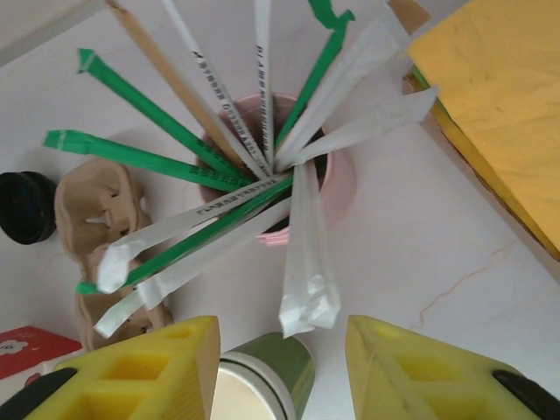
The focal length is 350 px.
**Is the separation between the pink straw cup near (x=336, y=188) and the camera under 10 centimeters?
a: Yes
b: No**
b

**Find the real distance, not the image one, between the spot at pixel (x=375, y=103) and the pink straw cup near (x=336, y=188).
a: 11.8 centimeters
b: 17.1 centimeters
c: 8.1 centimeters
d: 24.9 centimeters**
a

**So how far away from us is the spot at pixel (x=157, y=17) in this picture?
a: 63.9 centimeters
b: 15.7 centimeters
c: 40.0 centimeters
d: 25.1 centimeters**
c

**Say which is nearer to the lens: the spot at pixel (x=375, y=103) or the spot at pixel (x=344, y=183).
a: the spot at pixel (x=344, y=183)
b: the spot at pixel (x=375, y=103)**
a

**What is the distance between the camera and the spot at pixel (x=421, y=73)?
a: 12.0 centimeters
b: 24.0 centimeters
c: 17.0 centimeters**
b

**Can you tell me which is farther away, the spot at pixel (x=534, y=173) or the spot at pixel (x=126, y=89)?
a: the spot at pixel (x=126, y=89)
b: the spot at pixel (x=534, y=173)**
b

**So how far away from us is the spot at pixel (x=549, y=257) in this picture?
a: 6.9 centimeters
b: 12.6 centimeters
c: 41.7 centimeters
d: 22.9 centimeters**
d

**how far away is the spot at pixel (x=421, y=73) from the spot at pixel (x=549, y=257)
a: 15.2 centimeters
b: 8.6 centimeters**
a

